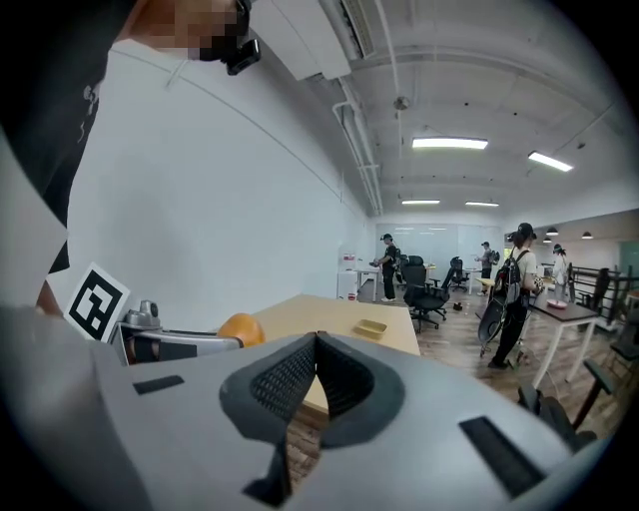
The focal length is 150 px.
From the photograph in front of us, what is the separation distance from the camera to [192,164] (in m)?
0.52

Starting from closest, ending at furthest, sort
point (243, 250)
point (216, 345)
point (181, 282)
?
1. point (216, 345)
2. point (181, 282)
3. point (243, 250)

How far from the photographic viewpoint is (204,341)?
0.339 ft

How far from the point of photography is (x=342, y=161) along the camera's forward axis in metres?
2.56

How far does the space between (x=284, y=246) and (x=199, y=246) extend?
67.6 cm

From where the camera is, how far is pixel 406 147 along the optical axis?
266.4cm

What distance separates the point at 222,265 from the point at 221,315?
0.28 meters

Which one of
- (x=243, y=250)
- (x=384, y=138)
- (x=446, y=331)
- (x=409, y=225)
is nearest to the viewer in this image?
(x=243, y=250)

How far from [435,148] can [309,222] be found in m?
3.53

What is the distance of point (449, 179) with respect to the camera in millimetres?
3523

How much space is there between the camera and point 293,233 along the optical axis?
52.26 inches

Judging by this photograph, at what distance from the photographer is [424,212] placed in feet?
14.71

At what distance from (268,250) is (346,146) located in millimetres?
2991

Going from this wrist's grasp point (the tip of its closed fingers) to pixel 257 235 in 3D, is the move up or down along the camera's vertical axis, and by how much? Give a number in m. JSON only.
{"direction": "up", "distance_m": 0.199}

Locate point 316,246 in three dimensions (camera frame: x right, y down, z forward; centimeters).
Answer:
(-3.7, -12.4, 173.2)

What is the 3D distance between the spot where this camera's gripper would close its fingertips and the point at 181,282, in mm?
759

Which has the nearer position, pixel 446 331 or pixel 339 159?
pixel 446 331

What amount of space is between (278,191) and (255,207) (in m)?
0.28

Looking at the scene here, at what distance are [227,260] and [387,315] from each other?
3.538 feet

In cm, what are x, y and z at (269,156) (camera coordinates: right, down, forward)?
(-37.7, -75.9, 98.0)

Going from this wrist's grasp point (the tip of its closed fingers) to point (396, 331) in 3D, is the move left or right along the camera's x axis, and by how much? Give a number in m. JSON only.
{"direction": "right", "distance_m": 0.435}

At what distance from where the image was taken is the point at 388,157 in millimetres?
3193

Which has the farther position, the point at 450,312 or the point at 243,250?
the point at 450,312

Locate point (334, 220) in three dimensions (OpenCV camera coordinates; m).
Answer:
(0.242, -0.565, 2.268)

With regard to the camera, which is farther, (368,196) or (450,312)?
(368,196)

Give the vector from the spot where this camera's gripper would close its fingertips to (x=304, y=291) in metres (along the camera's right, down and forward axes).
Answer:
(-0.152, 0.315, 1.433)

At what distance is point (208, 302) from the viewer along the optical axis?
2.168 feet
